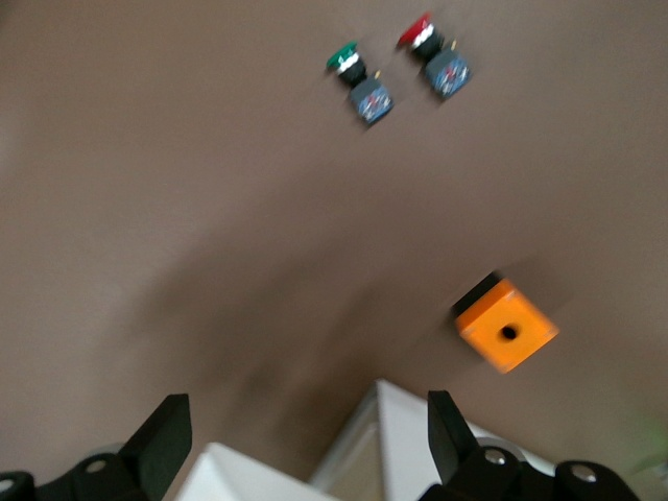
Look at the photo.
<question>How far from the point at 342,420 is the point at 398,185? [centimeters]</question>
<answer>Around 35 centimeters.</answer>
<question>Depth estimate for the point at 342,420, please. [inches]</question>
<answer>23 inches, roughly.</answer>
